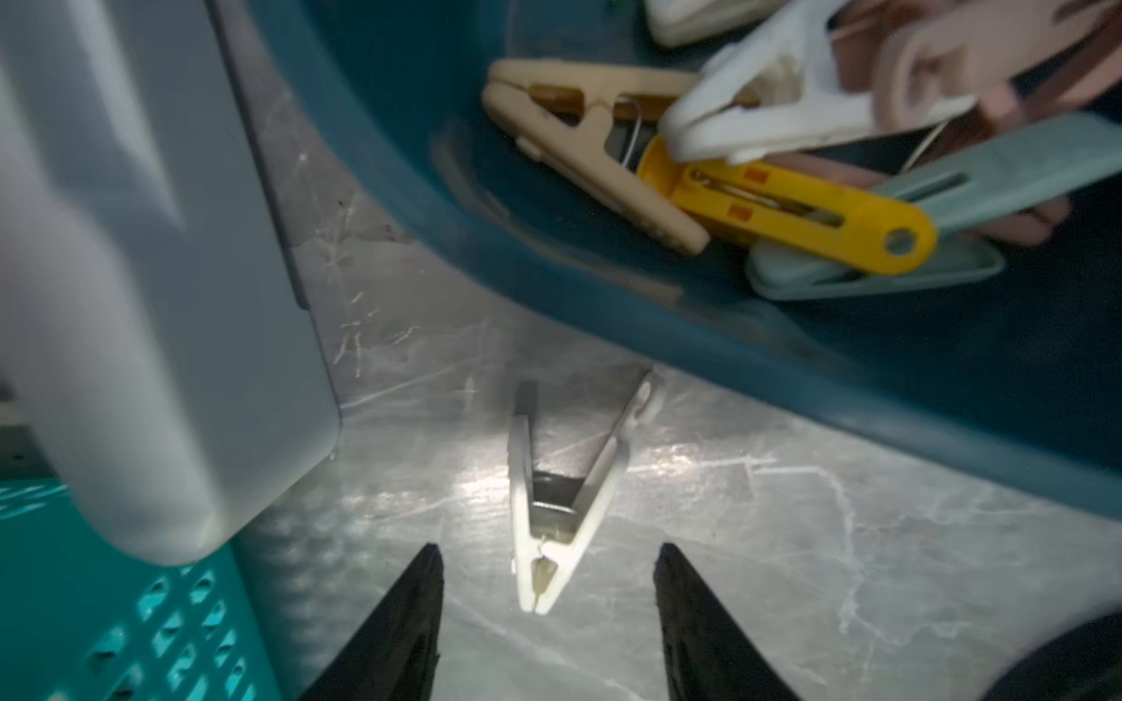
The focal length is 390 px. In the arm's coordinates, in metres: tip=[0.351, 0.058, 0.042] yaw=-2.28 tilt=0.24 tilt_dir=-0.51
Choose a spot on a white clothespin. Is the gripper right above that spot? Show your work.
White clothespin: pixel (707, 127)
Where the gripper would land: (556, 491)
Error right in the picture ≈ 0.028 m
Error up in the picture ≈ 0.090 m
Picture right, in the arm's axes = (cos(yaw), sin(yaw)) = (cos(-2.28), sin(-2.28)) = (-0.651, -0.759)
Picture up, in the arm's axes = (-sin(yaw), cos(yaw)) = (0.759, -0.651)
Move = error right × picture right + error up × picture up = 0.028 × (-0.651, -0.759) + 0.090 × (0.759, -0.651) = (0.050, -0.080) m
Goal = tip + move = (0.351, 0.058) + (0.050, -0.080) = (0.401, -0.022) m
Length of the move = √(0.050² + (-0.080)²) = 0.094 m
Lined up (within 0.02 m)? 0.094 ≥ 0.02, so no
